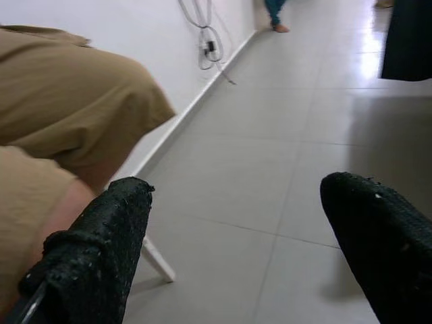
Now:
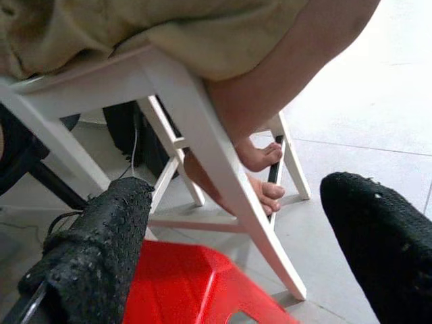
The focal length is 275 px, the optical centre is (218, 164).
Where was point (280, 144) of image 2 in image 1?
hidden
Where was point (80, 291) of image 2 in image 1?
on the gripper
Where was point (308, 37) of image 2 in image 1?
hidden
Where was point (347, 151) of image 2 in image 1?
[207, 224]
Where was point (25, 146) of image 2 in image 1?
out of view
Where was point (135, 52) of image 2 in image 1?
out of view
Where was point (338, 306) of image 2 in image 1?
out of view
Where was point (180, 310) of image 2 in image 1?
out of view
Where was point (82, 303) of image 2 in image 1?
on the gripper
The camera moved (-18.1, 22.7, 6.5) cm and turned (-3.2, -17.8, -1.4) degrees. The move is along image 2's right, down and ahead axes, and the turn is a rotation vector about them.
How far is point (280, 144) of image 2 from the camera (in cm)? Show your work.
Same point in image 1: hidden, so can't triangulate
Depth ≈ 75.2 cm
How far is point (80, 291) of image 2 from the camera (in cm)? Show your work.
Same point in image 1: it moves with the camera, so can't triangulate
Depth ≈ 5.5 cm
